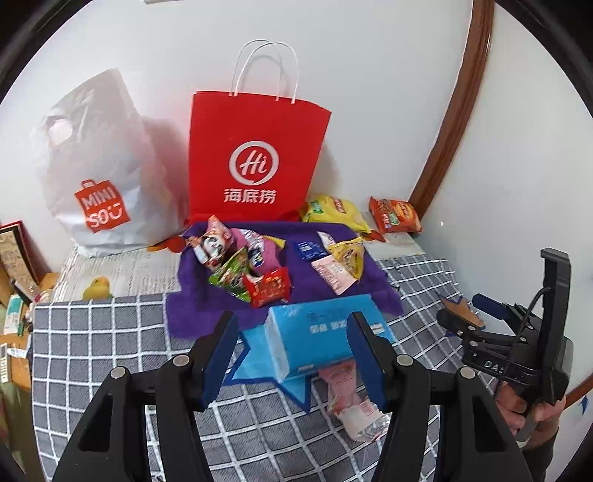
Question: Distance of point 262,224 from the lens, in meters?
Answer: Approximately 0.44 meters.

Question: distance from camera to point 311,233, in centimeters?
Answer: Approximately 48 centimeters.

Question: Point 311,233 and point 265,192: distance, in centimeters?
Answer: Approximately 13 centimeters.

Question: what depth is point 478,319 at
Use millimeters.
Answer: Approximately 405 millimeters.

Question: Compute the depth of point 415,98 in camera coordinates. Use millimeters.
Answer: Approximately 434 millimeters.

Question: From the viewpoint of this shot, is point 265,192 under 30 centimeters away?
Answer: No.

